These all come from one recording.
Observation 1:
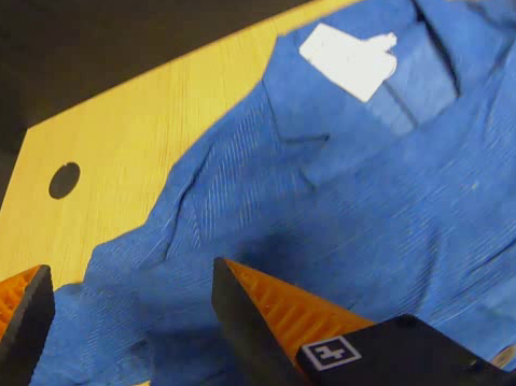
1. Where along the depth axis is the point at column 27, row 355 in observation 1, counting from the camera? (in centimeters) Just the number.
9.3
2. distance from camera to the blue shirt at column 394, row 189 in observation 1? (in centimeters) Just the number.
22.4
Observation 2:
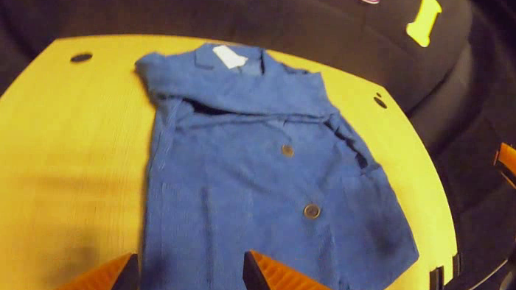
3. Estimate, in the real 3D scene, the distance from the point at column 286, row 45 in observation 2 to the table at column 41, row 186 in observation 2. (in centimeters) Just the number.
68.3
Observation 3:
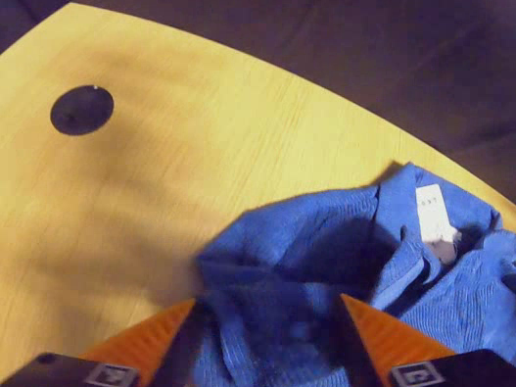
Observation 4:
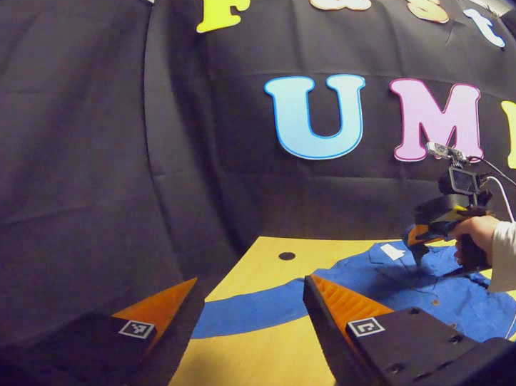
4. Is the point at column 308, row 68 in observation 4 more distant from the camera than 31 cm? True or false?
True.
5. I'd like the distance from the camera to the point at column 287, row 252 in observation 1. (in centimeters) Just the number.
23.0
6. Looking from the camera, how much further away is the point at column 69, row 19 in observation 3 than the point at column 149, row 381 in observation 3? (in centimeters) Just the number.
19.2
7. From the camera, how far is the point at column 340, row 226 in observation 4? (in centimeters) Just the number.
76.5
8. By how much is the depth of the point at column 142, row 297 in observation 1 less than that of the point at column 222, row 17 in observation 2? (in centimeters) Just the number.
26.9
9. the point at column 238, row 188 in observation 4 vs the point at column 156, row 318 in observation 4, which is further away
point at column 238, row 188 in observation 4
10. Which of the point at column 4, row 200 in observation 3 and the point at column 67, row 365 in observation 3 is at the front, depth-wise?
point at column 67, row 365 in observation 3
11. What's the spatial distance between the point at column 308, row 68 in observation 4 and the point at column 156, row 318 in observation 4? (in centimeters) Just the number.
78.5
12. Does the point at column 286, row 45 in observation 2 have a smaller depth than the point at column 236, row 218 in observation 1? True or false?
False.
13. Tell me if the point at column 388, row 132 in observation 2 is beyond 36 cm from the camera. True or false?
True.
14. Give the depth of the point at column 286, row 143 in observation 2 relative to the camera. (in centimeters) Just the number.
37.4
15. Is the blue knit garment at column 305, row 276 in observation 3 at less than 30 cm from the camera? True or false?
True.
